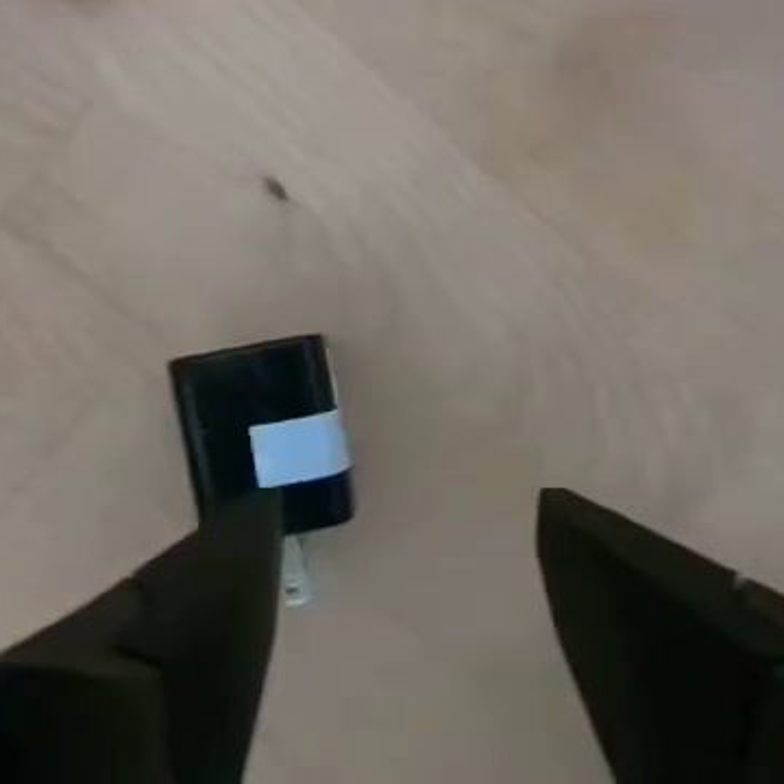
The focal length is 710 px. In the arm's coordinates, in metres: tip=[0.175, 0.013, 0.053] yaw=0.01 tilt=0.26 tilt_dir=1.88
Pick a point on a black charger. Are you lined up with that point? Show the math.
Black charger: at (266, 436)
Going straight down, the gripper lands at: (405, 444)
Offset right in the picture ≈ -0.027 m
Offset up in the picture ≈ 0.007 m
Picture right, in the arm's axes = (cos(yaw), sin(yaw)) = (cos(0.01), sin(0.01)) = (1.000, 0.010)
Picture up, in the arm's axes = (-sin(yaw), cos(yaw)) = (-0.010, 1.000)
Move = offset right × picture right + offset up × picture up = -0.027 × (1.000, 0.010) + 0.007 × (-0.010, 1.000) = (-0.027, 0.007) m
Target = tip + move = (0.175, 0.013) + (-0.027, 0.007) = (0.148, 0.020) m
Distance to move = √((-0.027)² + 0.007²) = 0.028 m
Lined up (within 0.02 m)? 0.028 ≥ 0.02, so no
